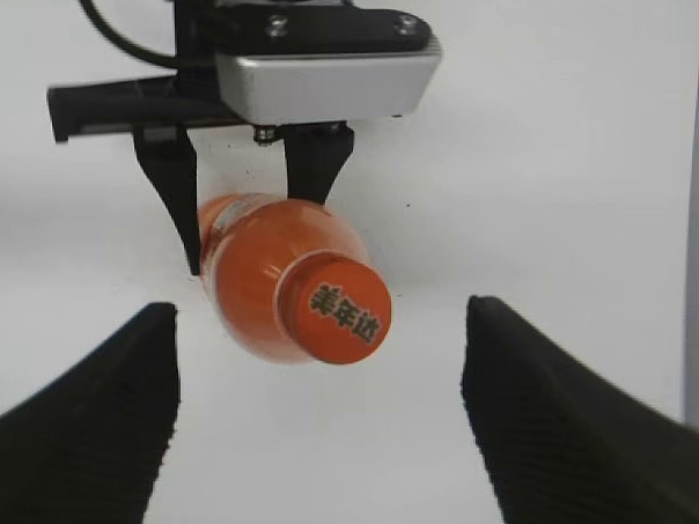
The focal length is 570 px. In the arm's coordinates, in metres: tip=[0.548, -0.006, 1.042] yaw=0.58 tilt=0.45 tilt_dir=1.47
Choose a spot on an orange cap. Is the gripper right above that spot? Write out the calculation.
Orange cap: at (344, 309)
Where the gripper would land: (283, 307)
Offset right in the image ≈ 0.015 m
Offset up in the image ≈ 0.000 m
Image right, in the arm's axes = (cos(yaw), sin(yaw)) = (cos(0.58), sin(0.58)) = (0.836, 0.548)
Image up, in the arm's axes = (-sin(yaw), cos(yaw)) = (-0.548, 0.836)
Move = offset right × image right + offset up × image up = 0.015 × (0.836, 0.548) + 0.000 × (-0.548, 0.836) = (0.013, 0.008) m
Target = tip + move = (0.548, -0.006) + (0.013, 0.008) = (0.561, 0.002) m
Length of the move = √(0.013² + 0.008²) = 0.015 m
Lined up (within 0.02 m)? 0.015 < 0.02, so yes
